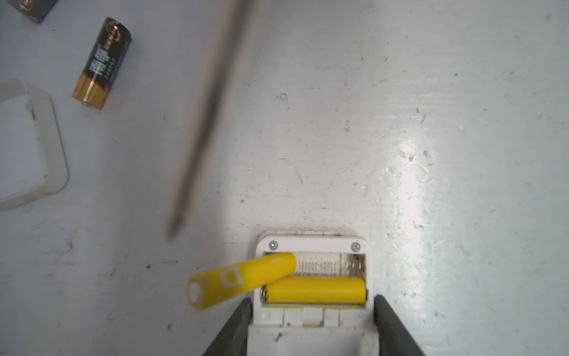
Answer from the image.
What's the real length of the black-and-gold battery at pixel (x=95, y=80), longest dimension? [metres] Roughly is fine. Tell me briefly.
=> Around 0.04 metres long.
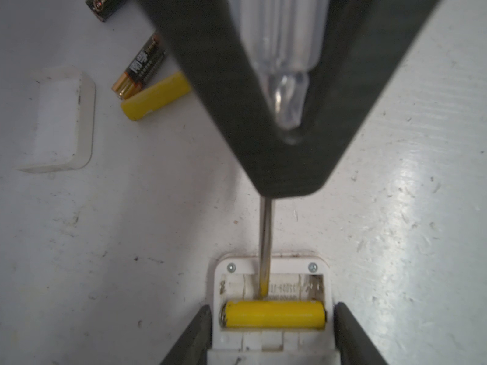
What's the real length of the yellow battery at pixel (x=300, y=314), longest dimension? [metres] Roughly is fine. Tell me briefly.
=> Around 0.04 metres long.
